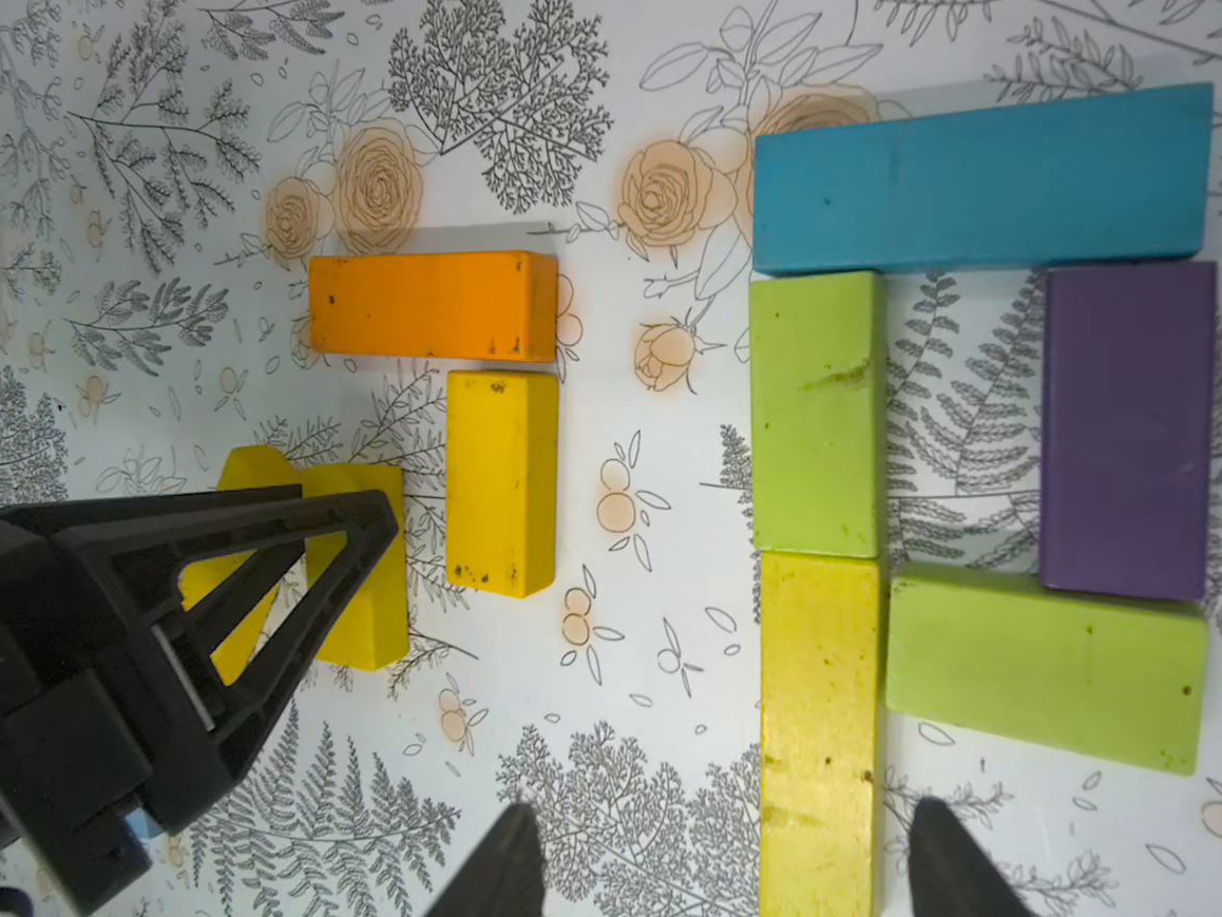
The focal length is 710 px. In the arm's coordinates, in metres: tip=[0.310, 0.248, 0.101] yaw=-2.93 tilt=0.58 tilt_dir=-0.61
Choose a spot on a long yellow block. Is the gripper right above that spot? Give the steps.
Long yellow block: pixel (821, 596)
Going straight down, the gripper lands at: (850, 657)
Offset right in the picture ~ -0.007 m
Offset up in the picture ~ 0.013 m
Picture right, in the arm's axes = (cos(yaw), sin(yaw)) = (cos(-2.93), sin(-2.93)) = (-0.978, -0.210)
Picture up, in the arm's axes = (-sin(yaw), cos(yaw)) = (0.210, -0.978)
Move = offset right * picture right + offset up * picture up = -0.007 * (-0.978, -0.210) + 0.013 * (0.210, -0.978) = (0.010, -0.011) m
Target = tip + move = (0.310, 0.248) + (0.010, -0.011) = (0.320, 0.237) m
Length of the move = sqrt(0.010**2 + (-0.011)**2) = 0.015 m
Lined up (within 0.02 m)? 0.015 < 0.02, so yes
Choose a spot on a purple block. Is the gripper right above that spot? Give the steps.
Purple block: pixel (1130, 332)
Going straight down, the gripper lands at: (850, 657)
Offset right in the picture ~ 0.053 m
Offset up in the picture ~ 0.067 m
Picture right, in the arm's axes = (cos(yaw), sin(yaw)) = (cos(-2.93), sin(-2.93)) = (-0.978, -0.210)
Picture up, in the arm's axes = (-sin(yaw), cos(yaw)) = (0.210, -0.978)
Move = offset right * picture right + offset up * picture up = 0.053 * (-0.978, -0.210) + 0.067 * (0.210, -0.978) = (-0.038, -0.077) m
Target = tip + move = (0.310, 0.248) + (-0.038, -0.077) = (0.272, 0.171) m
Length of the move = sqrt((-0.038)**2 + (-0.077)**2) = 0.086 m
Lined up (within 0.02 m)? 0.086 >= 0.02, so no
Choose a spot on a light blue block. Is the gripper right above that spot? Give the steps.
Light blue block: pixel (1053, 183)
Going straight down, the gripper lands at: (850, 657)
Offset right in the picture ~ 0.040 m
Offset up in the picture ~ 0.095 m
Picture right, in the arm's axes = (cos(yaw), sin(yaw)) = (cos(-2.93), sin(-2.93)) = (-0.978, -0.210)
Picture up, in the arm's axes = (-sin(yaw), cos(yaw)) = (0.210, -0.978)
Move = offset right * picture right + offset up * picture up = 0.040 * (-0.978, -0.210) + 0.095 * (0.210, -0.978) = (-0.019, -0.101) m
Target = tip + move = (0.310, 0.248) + (-0.019, -0.101) = (0.291, 0.147) m
Length of the move = sqrt((-0.019)**2 + (-0.101)**2) = 0.103 m
Lined up (within 0.02 m)? 0.103 >= 0.02, so no
